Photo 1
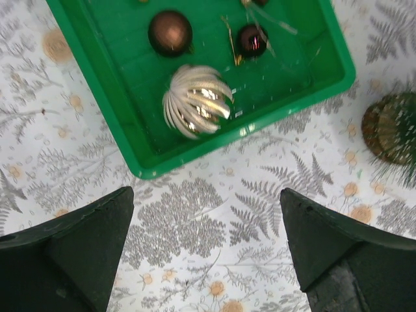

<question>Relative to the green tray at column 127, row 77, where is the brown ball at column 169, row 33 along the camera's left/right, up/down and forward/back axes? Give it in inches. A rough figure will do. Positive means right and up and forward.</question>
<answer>[2, 1, -2]</answer>
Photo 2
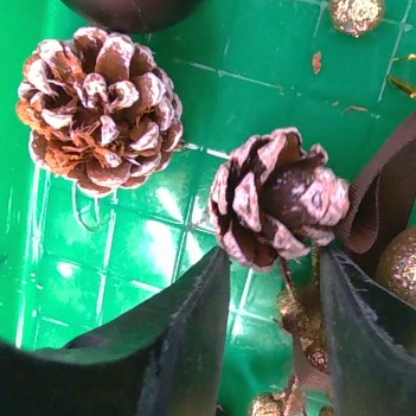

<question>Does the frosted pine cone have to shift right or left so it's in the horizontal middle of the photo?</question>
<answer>left</answer>
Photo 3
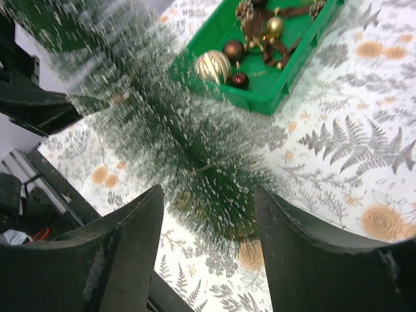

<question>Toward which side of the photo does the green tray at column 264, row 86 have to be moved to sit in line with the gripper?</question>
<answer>left</answer>
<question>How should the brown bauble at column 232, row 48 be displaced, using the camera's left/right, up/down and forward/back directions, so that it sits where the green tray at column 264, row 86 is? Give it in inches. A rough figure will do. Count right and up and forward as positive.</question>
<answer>[2, -3, -1]</answer>
